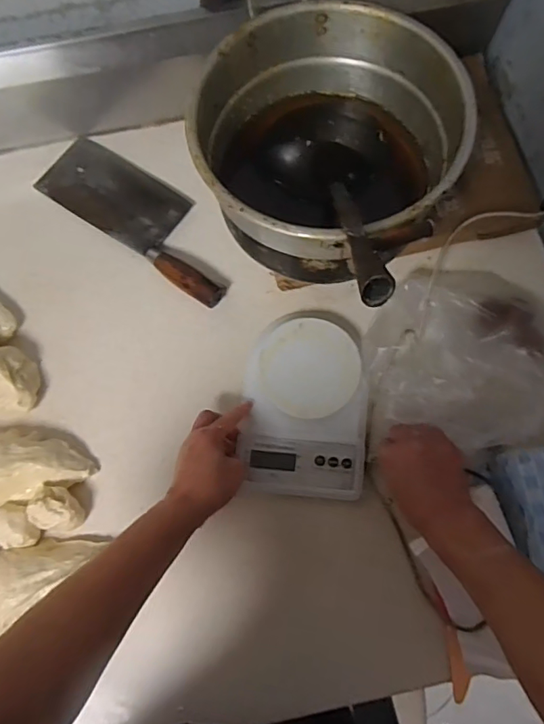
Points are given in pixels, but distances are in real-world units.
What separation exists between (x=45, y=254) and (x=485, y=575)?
605 millimetres

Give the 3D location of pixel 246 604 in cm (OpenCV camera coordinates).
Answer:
(-2.8, 26.4, 56.5)

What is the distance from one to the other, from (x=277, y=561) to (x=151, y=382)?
253 millimetres

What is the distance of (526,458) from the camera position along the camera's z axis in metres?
0.524

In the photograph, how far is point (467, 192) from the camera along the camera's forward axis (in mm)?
650

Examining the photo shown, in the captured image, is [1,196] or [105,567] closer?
[105,567]

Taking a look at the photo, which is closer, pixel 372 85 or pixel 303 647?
pixel 303 647

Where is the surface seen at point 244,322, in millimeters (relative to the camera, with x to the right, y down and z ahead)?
(-34, -48, 634)

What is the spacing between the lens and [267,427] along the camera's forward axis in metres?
0.587

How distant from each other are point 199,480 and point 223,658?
22.3cm

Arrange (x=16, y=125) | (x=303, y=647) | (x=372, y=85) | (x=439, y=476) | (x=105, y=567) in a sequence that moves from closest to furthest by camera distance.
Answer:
1. (x=105, y=567)
2. (x=439, y=476)
3. (x=303, y=647)
4. (x=372, y=85)
5. (x=16, y=125)

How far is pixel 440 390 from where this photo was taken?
21.37 inches

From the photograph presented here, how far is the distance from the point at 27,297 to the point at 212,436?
31.9cm

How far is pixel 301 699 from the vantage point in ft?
1.765

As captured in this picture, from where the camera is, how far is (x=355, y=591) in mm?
562

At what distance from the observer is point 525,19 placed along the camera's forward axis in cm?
64.6

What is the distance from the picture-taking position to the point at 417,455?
497mm

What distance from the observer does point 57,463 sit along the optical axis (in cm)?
56.8

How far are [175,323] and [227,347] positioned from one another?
0.071 meters

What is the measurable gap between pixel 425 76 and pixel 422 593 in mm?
558

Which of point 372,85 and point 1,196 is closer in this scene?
point 372,85

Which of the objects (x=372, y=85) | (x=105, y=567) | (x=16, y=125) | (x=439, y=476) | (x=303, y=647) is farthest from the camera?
(x=16, y=125)

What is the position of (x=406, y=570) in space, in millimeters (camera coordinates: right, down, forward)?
(146, 227, 564)
